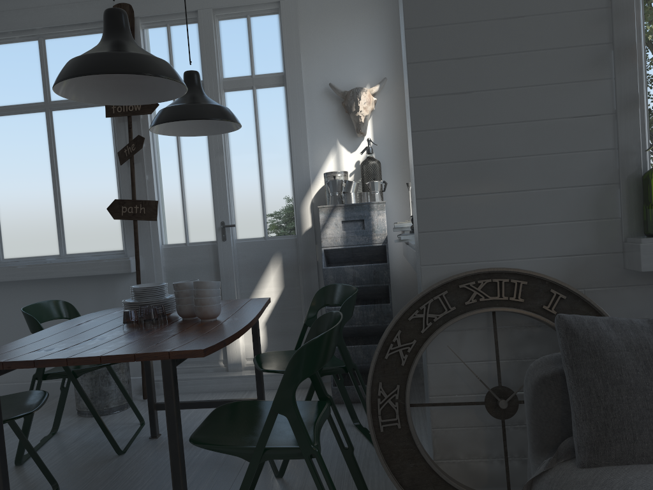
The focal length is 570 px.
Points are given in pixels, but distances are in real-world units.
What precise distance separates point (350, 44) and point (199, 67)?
4.40 ft

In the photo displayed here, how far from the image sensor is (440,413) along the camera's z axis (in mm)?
2550

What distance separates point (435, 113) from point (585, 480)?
154cm

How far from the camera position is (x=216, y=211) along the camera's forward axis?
16.3 ft

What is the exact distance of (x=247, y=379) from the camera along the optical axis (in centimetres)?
488

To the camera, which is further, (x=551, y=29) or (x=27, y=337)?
(x=27, y=337)

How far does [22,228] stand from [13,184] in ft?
1.35

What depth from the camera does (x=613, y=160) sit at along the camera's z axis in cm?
242

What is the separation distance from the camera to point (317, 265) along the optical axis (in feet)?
16.2

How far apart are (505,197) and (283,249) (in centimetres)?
279

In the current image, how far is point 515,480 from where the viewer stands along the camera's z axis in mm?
2538

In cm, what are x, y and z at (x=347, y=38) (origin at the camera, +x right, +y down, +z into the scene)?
(18, -184, 479)

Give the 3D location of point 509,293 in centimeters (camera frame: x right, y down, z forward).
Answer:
(78, 16, 242)

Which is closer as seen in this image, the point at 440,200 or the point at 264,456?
the point at 264,456

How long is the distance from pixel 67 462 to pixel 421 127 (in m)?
2.99

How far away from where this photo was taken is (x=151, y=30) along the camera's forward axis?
501cm

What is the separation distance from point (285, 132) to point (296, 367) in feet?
10.8

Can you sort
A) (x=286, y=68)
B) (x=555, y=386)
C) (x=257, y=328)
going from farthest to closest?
(x=286, y=68)
(x=257, y=328)
(x=555, y=386)

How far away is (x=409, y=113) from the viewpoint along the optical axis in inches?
100

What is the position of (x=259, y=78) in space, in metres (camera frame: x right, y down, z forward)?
(-0.59, -1.54, 4.93)

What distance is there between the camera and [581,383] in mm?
1902

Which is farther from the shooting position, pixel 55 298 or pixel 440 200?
pixel 55 298

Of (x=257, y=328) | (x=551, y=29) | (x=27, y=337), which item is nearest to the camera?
(x=551, y=29)
